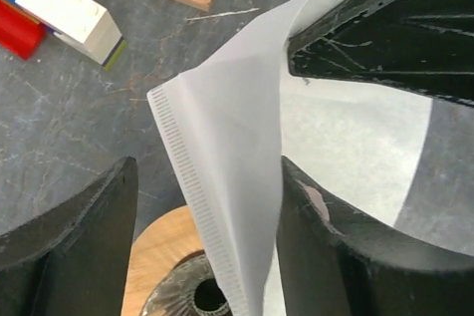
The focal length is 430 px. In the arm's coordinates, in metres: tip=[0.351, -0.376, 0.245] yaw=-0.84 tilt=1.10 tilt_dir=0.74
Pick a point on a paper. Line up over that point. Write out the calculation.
Paper: at (217, 104)
Where the gripper would land: (203, 169)
Gap right in the image ≈ 0.006 m
Gap up in the image ≈ 0.023 m
Image right, in the arm's axes = (cos(yaw), sin(yaw)) = (cos(-0.84), sin(-0.84)) = (0.667, -0.745)
Image up, in the arm's axes = (-sin(yaw), cos(yaw)) = (0.745, 0.667)
Move = gap right · image right + gap up · image up = 0.006 · (0.667, -0.745) + 0.023 · (0.745, 0.667) = (0.021, 0.011) m
Target = tip + move = (0.351, -0.376) + (0.021, 0.011) = (0.372, -0.365) m
Length of the move = √(0.021² + 0.011²) = 0.024 m
Lined up before moving (within 0.02 m)? 0.024 ≥ 0.02, so no
